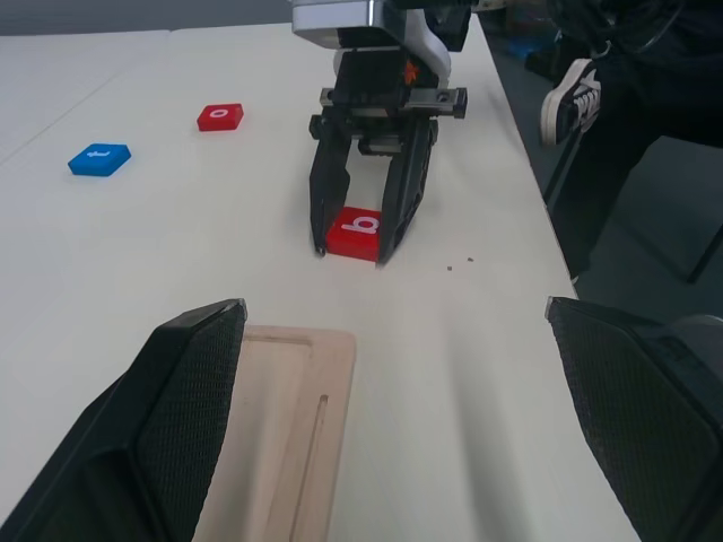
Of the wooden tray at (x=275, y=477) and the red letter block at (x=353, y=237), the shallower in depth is the wooden tray.
